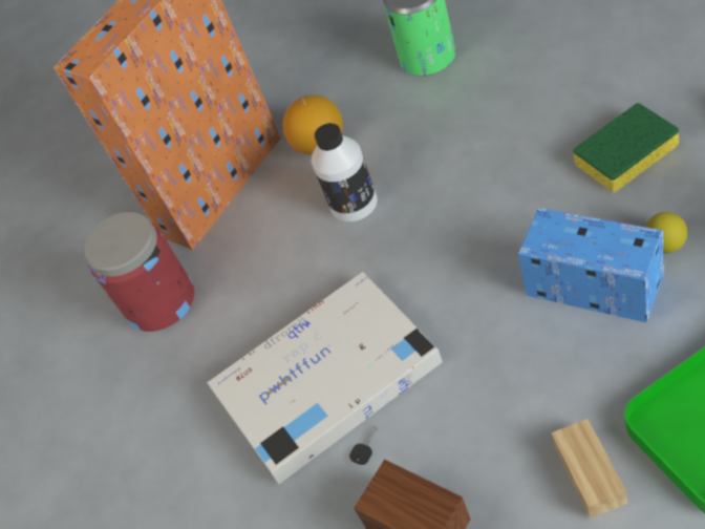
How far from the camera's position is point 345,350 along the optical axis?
1045 millimetres

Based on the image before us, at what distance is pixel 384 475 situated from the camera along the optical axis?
0.921 m

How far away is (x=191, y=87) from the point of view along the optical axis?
1.131 metres

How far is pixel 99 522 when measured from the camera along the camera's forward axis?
1.024m

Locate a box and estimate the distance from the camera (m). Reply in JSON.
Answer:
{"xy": [172, 108], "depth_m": 1.116}

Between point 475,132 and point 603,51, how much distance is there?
0.637ft

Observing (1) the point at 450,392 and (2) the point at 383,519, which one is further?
(1) the point at 450,392

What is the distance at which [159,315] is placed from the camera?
113.1 cm

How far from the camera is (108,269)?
106.6 centimetres

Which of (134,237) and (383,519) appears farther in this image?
(134,237)

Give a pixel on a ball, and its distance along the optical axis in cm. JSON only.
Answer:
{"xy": [669, 230], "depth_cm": 101.9}

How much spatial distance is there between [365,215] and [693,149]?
1.231 feet

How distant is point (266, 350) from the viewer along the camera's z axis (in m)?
1.070

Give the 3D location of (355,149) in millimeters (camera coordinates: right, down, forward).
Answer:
(3, -128, 1127)

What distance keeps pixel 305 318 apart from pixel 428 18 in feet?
1.354

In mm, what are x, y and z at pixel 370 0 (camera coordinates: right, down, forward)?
(26, -373, 1427)

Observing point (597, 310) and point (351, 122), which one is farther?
point (351, 122)

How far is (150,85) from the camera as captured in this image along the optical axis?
1.077m

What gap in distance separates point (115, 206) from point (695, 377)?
741 mm
